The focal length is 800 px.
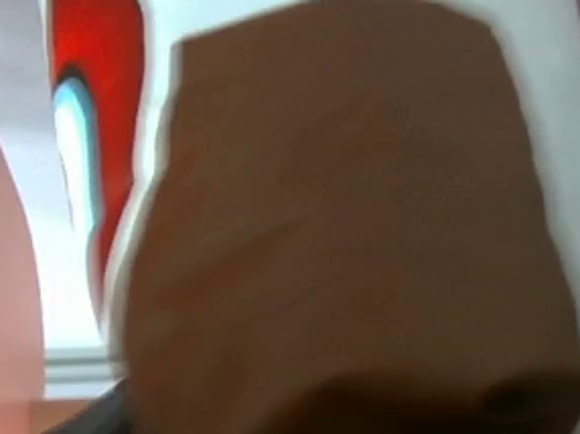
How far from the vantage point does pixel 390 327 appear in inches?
2.81

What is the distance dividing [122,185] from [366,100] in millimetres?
28

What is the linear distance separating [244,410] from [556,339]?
3.1 centimetres

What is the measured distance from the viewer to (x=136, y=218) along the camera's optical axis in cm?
8.5

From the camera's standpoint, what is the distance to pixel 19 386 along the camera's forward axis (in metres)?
0.362

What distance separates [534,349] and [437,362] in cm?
1.0

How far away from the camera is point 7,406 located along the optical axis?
1.116 ft

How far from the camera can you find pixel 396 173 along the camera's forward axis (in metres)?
0.077

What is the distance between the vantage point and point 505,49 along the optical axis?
84mm

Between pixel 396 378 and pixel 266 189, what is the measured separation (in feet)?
0.074

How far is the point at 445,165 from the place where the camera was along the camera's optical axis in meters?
0.077

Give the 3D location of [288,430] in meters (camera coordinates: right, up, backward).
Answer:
(0.000, -0.020, -0.072)

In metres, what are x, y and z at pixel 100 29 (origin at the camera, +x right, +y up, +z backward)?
(-0.021, 0.021, -0.093)

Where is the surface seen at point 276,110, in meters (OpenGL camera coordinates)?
(-0.001, 0.010, -0.080)

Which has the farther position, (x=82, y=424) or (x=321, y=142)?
(x=82, y=424)

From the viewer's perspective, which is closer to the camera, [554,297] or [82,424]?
[554,297]

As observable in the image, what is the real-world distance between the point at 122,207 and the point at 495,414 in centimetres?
4.4

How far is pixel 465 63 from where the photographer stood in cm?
8.2

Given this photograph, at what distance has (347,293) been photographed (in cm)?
7.3

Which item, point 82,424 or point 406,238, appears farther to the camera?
point 82,424

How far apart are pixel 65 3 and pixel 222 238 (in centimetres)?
3.8
